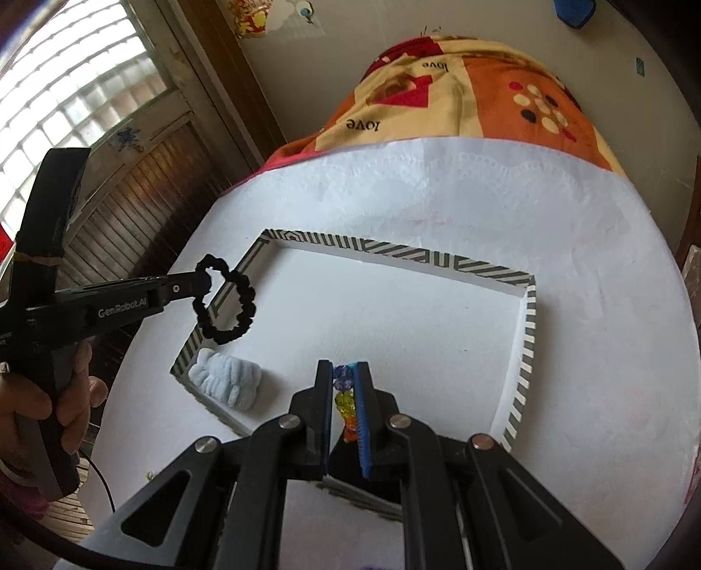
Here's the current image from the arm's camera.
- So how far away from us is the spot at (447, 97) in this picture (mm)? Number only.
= 306
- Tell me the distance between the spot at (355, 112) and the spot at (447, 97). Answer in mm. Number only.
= 155
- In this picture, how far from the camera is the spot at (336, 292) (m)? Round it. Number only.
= 0.30
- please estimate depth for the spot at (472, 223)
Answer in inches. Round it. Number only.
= 11
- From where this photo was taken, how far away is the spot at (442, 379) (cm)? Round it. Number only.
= 21
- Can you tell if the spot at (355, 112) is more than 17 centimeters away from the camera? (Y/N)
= Y
